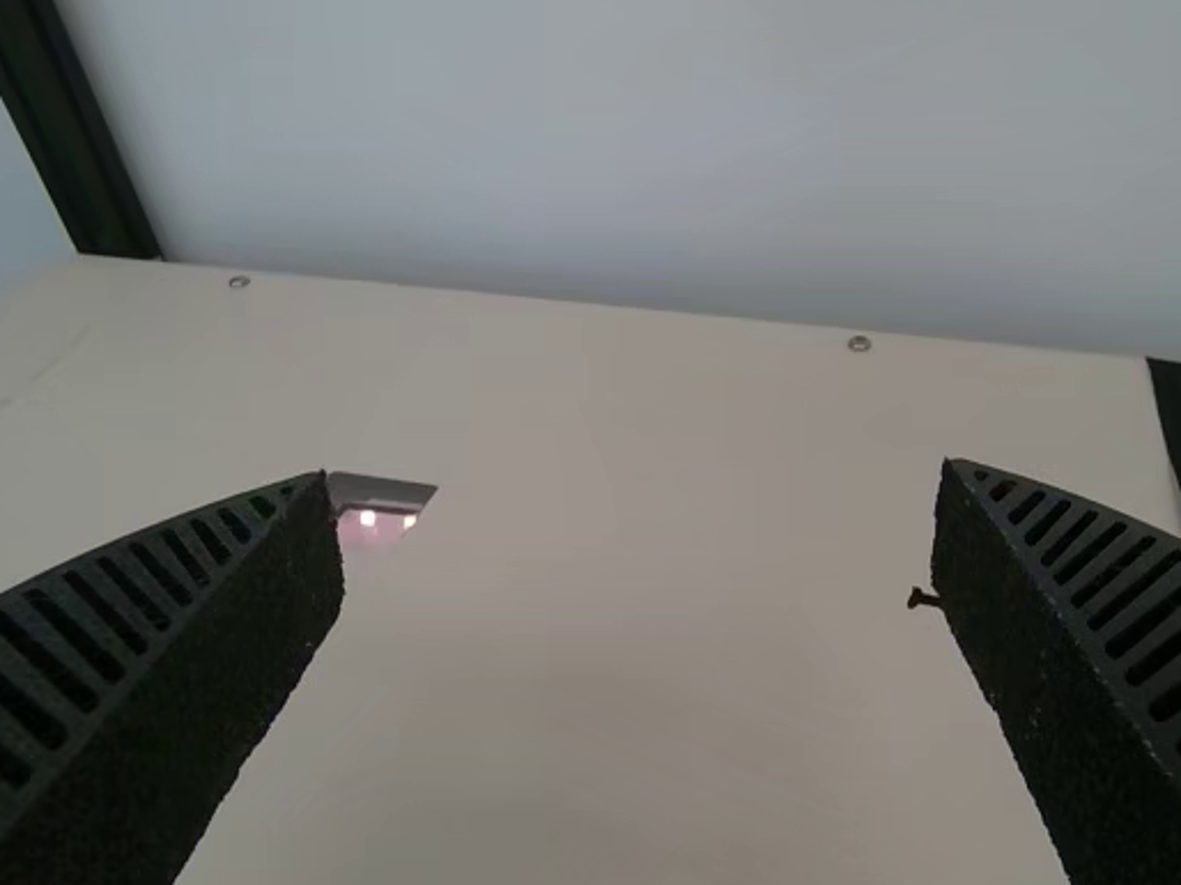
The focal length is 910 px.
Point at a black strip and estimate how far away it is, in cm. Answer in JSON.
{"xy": [5, 1], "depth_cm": 58.3}
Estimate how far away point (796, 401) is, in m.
0.506
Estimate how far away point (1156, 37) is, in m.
0.464
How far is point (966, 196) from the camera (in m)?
0.539
